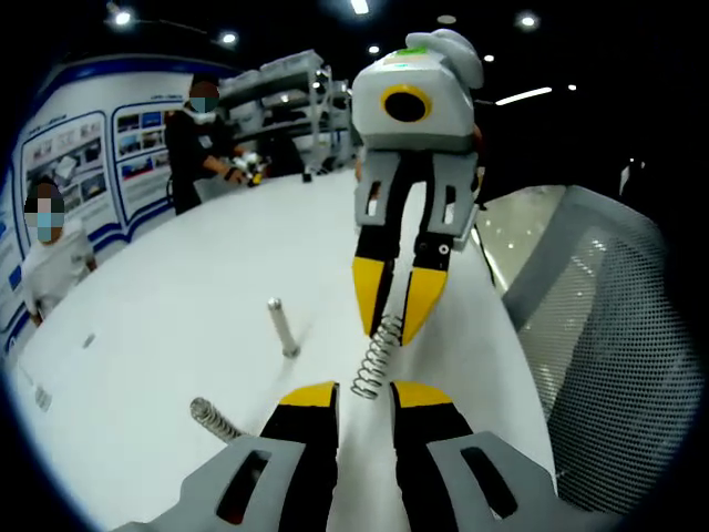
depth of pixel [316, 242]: 416 mm
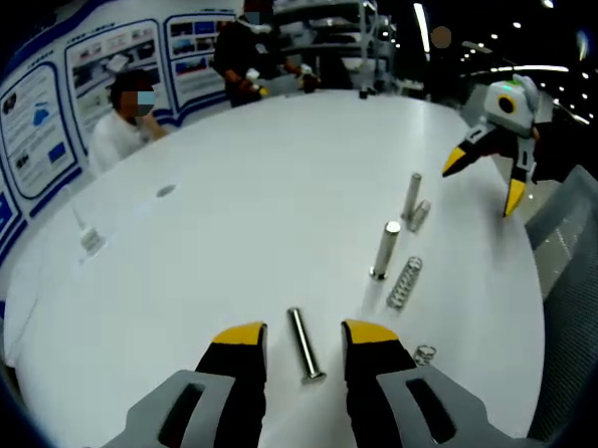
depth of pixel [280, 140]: 477 mm
